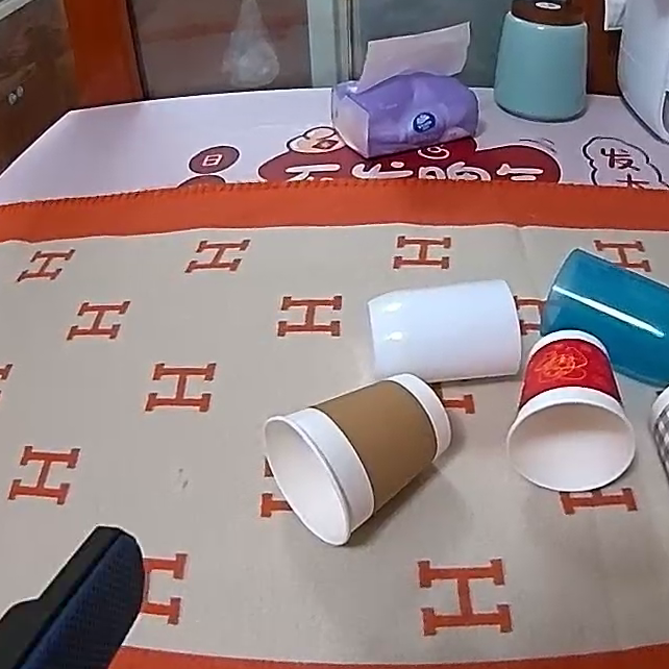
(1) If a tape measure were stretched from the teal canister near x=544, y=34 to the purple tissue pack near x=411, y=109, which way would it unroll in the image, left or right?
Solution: left
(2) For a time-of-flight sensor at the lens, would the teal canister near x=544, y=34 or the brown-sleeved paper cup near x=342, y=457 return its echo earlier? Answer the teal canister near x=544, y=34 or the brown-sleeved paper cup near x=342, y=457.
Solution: the brown-sleeved paper cup
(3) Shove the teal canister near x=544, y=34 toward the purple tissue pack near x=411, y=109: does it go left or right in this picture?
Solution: left
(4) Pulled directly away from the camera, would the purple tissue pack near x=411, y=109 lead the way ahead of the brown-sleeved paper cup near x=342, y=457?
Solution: yes
